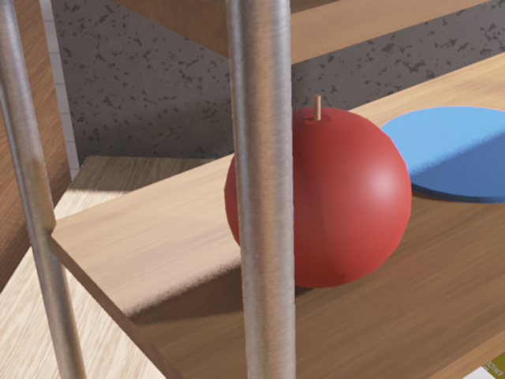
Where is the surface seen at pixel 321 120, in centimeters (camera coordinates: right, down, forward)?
(2.7, -2.7, 31.6)

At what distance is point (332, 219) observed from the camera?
29.8 cm

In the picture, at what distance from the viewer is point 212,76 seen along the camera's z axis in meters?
0.739

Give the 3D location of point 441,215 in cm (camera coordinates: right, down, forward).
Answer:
(9.1, 1.3, 38.4)

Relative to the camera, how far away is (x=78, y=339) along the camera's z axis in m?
0.428

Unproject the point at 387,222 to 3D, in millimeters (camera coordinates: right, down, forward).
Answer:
(52, 13, 308)

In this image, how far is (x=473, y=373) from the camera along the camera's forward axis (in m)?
0.404

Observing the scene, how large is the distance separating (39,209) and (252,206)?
0.207 meters

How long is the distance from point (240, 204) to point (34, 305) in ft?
1.433

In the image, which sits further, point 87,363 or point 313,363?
point 87,363

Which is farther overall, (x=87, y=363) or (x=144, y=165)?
(x=144, y=165)

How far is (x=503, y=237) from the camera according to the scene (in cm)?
36.7

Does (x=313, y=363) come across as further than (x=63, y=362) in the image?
No

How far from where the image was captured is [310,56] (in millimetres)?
194

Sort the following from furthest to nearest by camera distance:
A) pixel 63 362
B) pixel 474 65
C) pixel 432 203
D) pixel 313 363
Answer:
1. pixel 474 65
2. pixel 63 362
3. pixel 432 203
4. pixel 313 363

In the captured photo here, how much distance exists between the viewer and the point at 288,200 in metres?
0.200

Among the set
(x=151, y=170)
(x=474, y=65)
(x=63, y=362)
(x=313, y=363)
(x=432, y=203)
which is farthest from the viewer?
(x=151, y=170)

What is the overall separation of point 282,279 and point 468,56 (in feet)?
1.765

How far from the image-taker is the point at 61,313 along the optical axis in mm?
411

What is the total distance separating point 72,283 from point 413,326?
14.39 inches

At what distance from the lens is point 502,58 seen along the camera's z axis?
1.807 ft

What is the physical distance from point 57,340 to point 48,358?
139mm

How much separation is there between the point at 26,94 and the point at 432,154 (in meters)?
0.212
